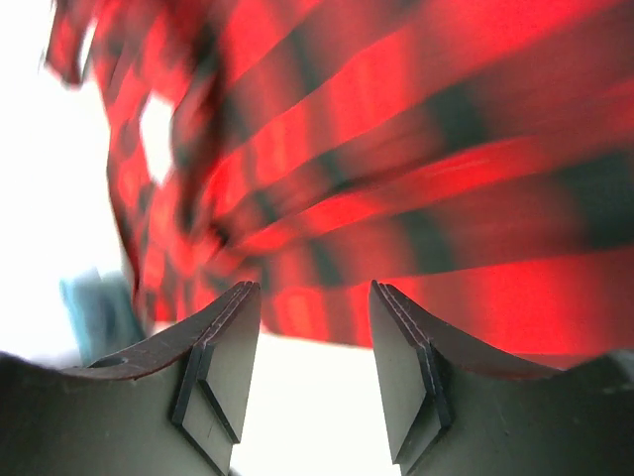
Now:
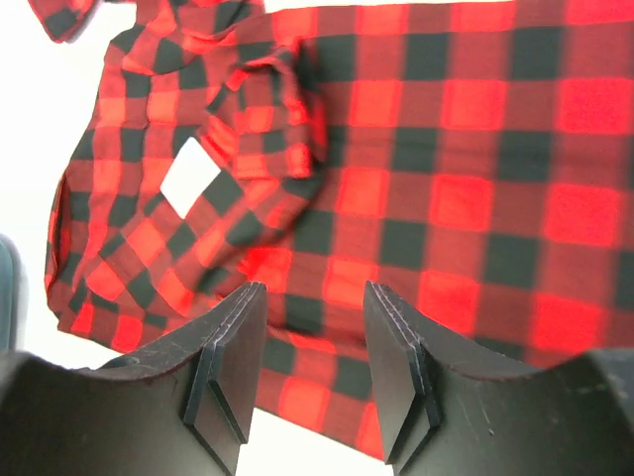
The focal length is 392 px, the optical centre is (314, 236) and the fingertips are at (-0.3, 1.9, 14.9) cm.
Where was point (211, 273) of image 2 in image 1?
[188, 209]
